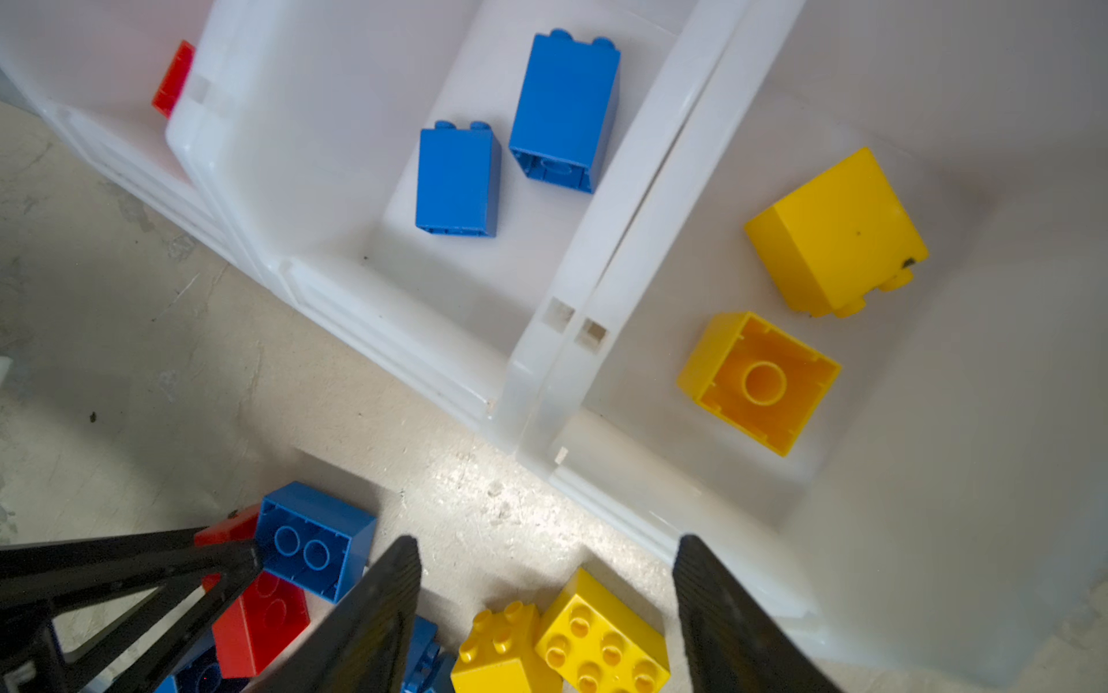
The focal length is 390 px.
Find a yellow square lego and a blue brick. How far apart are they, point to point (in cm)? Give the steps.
Yellow square lego: pixel (837, 241), depth ≈ 12.6 cm
Blue brick: pixel (313, 535), depth ≈ 18.2 cm
Offset in the image plane ≈ 23.3 cm
Depth offset = 18.2 - 12.6 = 5.6 cm
Total distance = √(offset in the image plane² + depth offset²) = √(23.3² + 5.6²) = 24.0 cm
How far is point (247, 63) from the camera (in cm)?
10.8
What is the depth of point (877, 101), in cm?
13.5
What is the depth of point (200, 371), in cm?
21.1
